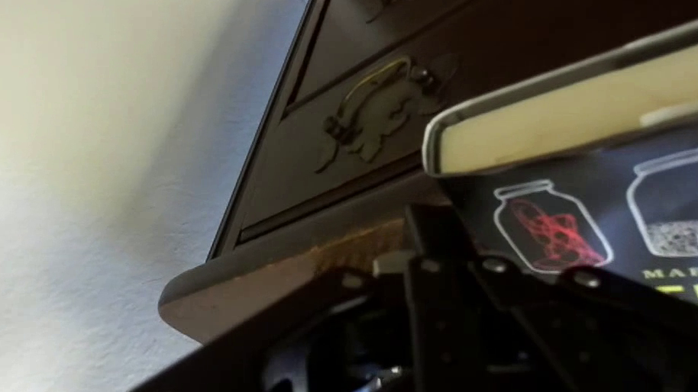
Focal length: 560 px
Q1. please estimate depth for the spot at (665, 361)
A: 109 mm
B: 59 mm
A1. A

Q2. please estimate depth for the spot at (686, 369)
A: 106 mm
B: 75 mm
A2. A

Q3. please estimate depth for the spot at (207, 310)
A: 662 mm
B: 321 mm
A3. B

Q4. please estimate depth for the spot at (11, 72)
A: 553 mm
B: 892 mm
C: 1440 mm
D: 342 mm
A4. A

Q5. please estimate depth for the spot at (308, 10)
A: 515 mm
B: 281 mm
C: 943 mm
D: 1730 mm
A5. A

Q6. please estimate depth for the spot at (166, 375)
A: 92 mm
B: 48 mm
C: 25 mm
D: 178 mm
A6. A

